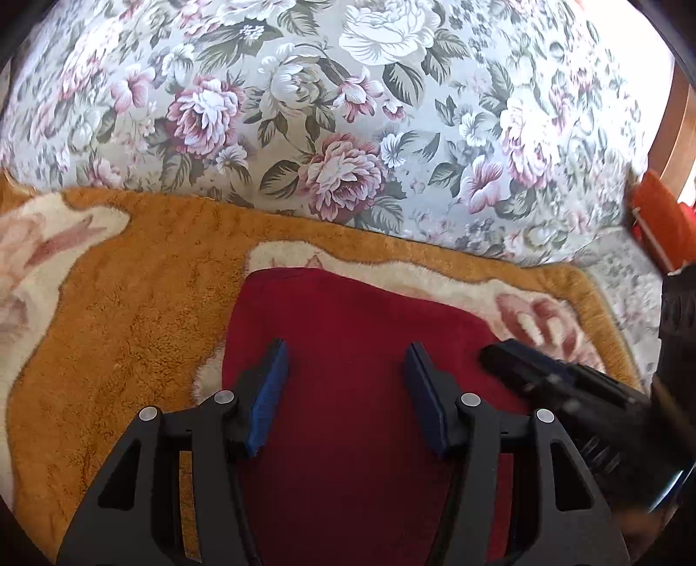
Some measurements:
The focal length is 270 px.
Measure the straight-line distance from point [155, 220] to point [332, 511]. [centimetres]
About 25.5 centimetres.
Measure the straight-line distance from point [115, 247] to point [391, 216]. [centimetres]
About 27.0 centimetres.
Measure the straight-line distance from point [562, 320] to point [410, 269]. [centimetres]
About 21.5 centimetres.
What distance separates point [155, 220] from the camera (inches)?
About 7.8 inches.
